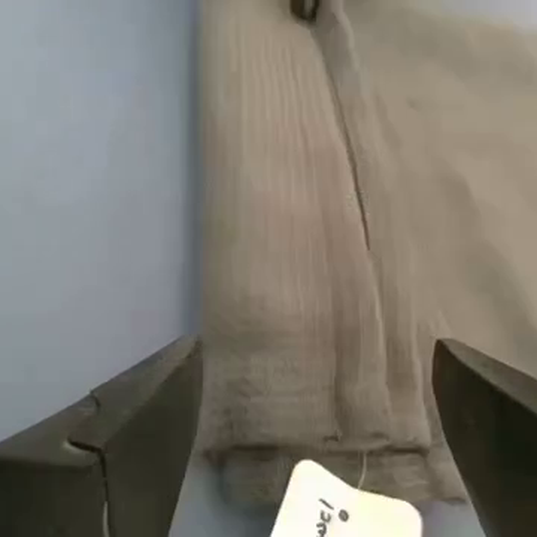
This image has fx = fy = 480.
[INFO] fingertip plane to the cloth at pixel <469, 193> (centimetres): 11.0
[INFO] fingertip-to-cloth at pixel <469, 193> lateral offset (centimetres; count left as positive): -7.2
